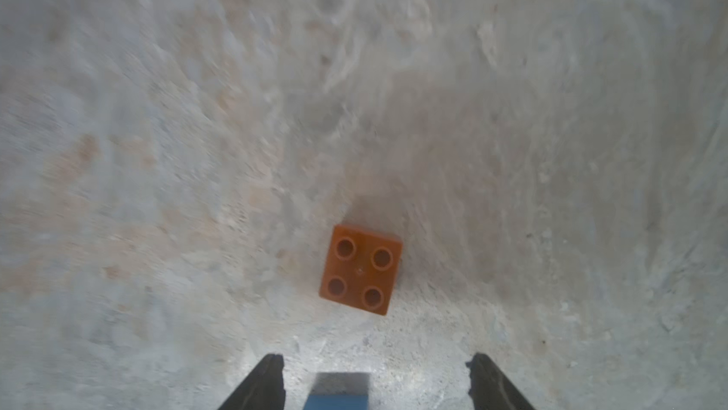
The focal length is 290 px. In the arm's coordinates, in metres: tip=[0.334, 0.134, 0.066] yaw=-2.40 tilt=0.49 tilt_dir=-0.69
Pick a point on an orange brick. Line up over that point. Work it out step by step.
Orange brick: pixel (360, 269)
Where the gripper would land: (383, 308)
Offset right in the picture ≈ -0.009 m
Offset up in the picture ≈ 0.022 m
Picture right, in the arm's axes = (cos(yaw), sin(yaw)) = (cos(-2.40), sin(-2.40)) = (-0.737, -0.675)
Picture up, in the arm's axes = (-sin(yaw), cos(yaw)) = (0.675, -0.737)
Move = offset right × picture right + offset up × picture up = -0.009 × (-0.737, -0.675) + 0.022 × (0.675, -0.737) = (0.021, -0.010) m
Goal = tip + move = (0.334, 0.134) + (0.021, -0.010) = (0.355, 0.124) m
Distance to move = √(0.021² + (-0.010)²) = 0.023 m
Already lined up (within 0.02 m)? 0.023 ≥ 0.02, so no
